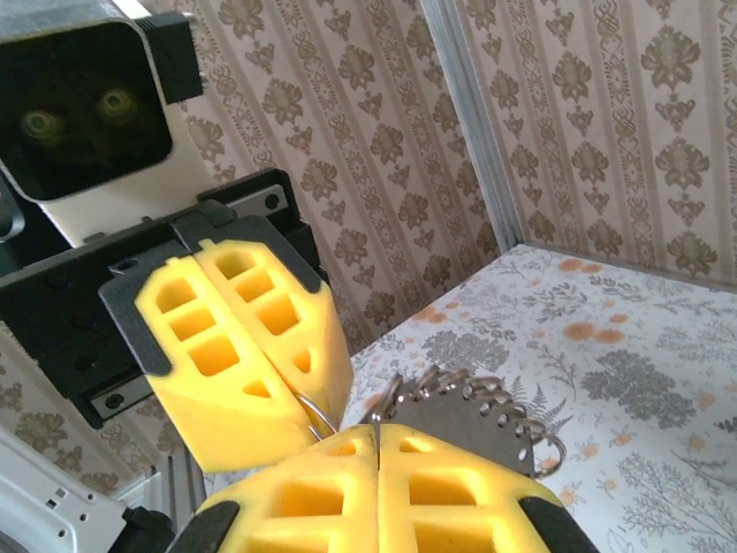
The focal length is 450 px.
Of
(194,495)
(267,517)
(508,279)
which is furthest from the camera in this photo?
(508,279)

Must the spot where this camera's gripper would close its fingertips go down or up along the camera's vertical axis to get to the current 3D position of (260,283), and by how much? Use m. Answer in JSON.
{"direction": "up", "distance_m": 0.033}

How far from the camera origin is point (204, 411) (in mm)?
102

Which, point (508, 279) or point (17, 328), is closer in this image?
point (17, 328)

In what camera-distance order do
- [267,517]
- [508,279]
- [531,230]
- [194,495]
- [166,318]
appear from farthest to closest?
[531,230], [508,279], [194,495], [166,318], [267,517]

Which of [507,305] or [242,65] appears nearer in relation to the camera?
[242,65]

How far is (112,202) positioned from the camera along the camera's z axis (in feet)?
0.462

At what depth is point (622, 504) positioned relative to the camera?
0.409 m

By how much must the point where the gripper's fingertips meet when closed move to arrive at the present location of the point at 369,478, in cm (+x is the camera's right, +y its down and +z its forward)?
(-0.2, -0.5, -2.4)

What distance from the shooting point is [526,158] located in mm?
821

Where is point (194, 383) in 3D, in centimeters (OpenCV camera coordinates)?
(-4.1, 2.5, 10.3)

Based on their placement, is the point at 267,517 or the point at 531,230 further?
the point at 531,230

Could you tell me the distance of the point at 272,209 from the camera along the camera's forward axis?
173mm

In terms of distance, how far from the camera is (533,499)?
6.2cm

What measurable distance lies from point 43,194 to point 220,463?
8.5 cm

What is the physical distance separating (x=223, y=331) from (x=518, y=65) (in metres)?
0.755

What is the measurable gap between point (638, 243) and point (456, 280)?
347 millimetres

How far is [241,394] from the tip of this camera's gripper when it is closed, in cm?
3.3

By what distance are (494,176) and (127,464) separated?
83.8 centimetres

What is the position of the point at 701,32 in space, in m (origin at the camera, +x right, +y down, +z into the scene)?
(0.362, -0.267, 0.488)

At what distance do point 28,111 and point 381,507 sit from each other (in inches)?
4.59

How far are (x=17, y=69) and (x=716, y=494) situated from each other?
1.736ft

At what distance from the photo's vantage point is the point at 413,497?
0.071 meters

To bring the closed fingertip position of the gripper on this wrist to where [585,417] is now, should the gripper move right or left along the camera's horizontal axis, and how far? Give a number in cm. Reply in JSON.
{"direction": "right", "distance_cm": 23.9}

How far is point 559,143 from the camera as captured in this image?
0.737 metres

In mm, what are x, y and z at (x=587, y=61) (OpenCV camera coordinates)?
(300, -297, 618)

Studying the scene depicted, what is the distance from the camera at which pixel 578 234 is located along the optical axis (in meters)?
0.810
